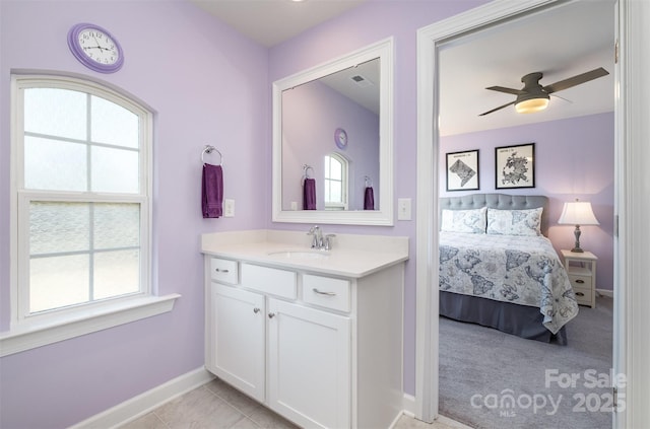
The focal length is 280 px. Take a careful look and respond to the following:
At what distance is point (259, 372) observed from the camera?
5.13ft

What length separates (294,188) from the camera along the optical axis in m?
2.21

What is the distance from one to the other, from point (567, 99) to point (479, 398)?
3.50 metres

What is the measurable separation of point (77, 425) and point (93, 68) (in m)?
1.79

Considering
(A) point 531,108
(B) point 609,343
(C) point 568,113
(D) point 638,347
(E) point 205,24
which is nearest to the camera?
(D) point 638,347

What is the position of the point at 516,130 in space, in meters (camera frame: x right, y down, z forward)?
(2.99, -1.32, 4.44)

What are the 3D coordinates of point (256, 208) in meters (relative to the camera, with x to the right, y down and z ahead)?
(-0.55, -0.05, 2.30)

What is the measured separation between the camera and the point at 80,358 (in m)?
1.42

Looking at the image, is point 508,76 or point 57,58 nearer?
point 57,58

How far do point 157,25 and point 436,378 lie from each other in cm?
261

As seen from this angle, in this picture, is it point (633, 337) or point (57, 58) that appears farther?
point (57, 58)

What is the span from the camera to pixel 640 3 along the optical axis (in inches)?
34.9

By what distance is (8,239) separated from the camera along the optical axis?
4.06 feet

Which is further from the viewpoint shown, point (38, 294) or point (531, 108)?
point (531, 108)

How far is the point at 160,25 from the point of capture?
1.70 metres

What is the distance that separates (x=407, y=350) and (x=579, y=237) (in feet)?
12.7

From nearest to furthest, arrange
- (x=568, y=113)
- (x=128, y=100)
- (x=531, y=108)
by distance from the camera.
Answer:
(x=128, y=100)
(x=531, y=108)
(x=568, y=113)

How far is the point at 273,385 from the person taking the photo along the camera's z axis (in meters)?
1.50

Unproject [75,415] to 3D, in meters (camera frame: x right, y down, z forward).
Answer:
(-1.23, 0.99, 1.40)

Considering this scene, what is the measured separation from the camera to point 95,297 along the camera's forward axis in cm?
154

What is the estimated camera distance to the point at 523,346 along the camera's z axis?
2424 millimetres

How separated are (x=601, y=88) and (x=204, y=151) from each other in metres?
4.15

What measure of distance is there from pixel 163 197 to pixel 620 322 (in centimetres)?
223
